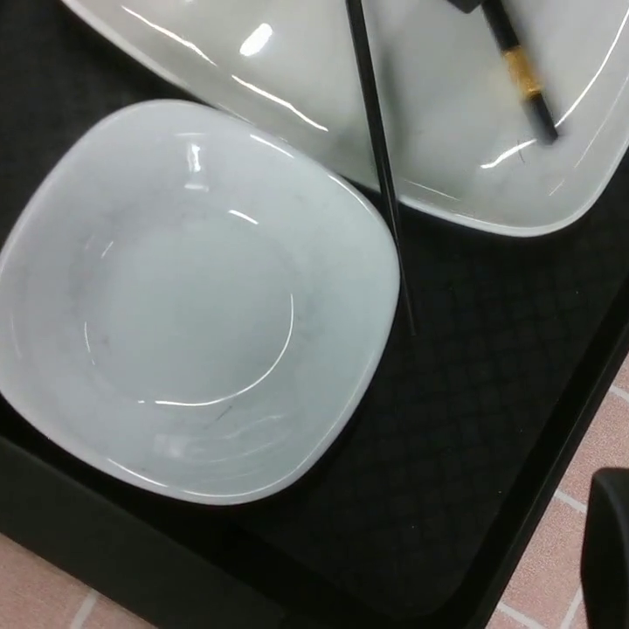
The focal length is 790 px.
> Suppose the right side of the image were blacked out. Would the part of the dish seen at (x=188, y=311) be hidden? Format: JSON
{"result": "no"}
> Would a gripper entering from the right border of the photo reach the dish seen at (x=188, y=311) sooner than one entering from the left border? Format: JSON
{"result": "no"}
